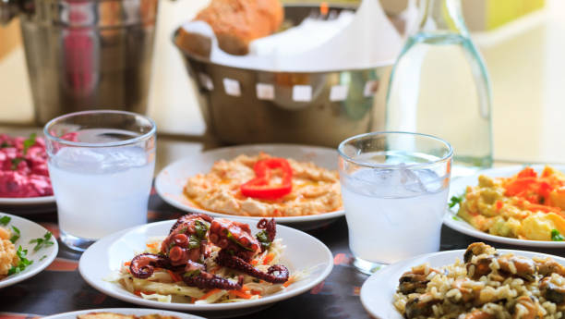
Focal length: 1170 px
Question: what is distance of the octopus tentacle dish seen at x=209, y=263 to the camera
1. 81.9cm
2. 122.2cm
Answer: 1. 81.9cm

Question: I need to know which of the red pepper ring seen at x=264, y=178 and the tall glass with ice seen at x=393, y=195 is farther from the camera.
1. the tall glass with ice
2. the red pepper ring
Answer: 2. the red pepper ring

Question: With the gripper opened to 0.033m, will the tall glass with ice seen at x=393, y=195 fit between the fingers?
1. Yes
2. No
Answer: 2. No

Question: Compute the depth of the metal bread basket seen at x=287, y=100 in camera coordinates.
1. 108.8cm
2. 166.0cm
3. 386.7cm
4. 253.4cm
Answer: 1. 108.8cm

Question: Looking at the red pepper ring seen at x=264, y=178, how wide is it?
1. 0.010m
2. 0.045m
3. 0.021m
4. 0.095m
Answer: 2. 0.045m

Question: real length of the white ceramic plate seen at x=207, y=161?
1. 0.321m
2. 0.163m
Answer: 2. 0.163m

